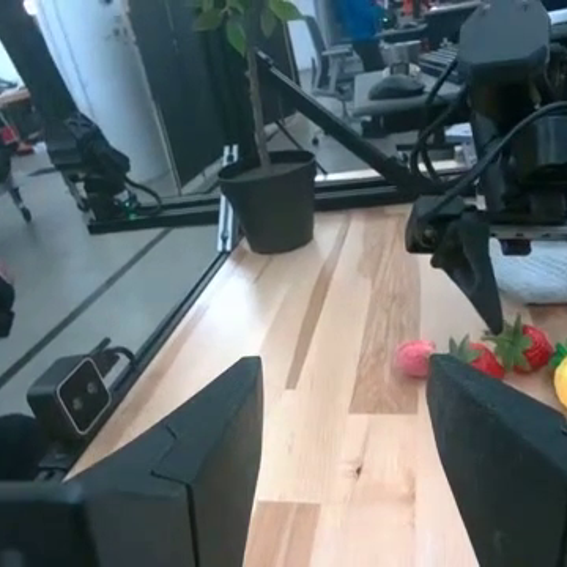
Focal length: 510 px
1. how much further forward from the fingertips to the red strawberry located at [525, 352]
About 20.8 cm
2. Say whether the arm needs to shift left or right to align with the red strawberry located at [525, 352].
Right
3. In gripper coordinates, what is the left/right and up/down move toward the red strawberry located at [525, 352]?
Right by 14.0 cm, down by 10.4 cm
